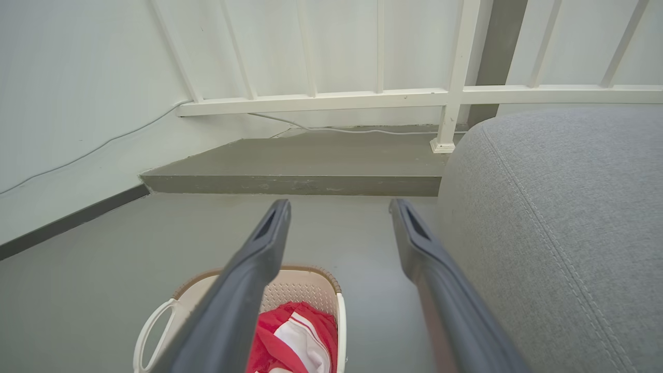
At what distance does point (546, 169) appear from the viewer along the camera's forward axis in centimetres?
27.7

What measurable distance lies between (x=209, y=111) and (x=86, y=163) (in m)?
0.398

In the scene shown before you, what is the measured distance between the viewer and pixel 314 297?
0.460m

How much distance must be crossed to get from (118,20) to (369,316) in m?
0.958

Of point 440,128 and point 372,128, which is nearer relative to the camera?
point 440,128

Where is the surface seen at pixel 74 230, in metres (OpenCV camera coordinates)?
(-0.830, 0.147, 0.781)

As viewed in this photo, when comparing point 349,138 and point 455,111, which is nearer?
point 455,111

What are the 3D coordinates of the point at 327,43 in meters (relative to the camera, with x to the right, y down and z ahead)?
(-0.014, -0.486, 0.864)

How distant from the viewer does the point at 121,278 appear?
24.42 inches

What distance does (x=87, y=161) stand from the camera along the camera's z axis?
0.746 meters

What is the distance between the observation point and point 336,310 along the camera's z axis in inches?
15.52

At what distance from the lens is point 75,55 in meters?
0.622

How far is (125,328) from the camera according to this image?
20.37 inches

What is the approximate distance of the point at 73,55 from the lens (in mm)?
619

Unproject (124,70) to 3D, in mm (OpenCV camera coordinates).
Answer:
(-592, -328, 699)

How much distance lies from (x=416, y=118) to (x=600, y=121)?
0.665m

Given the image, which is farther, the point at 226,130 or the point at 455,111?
the point at 226,130

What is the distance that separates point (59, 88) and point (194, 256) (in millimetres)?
576

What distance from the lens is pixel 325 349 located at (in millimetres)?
385

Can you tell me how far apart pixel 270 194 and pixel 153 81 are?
49.1cm

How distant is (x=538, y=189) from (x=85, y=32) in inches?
39.70
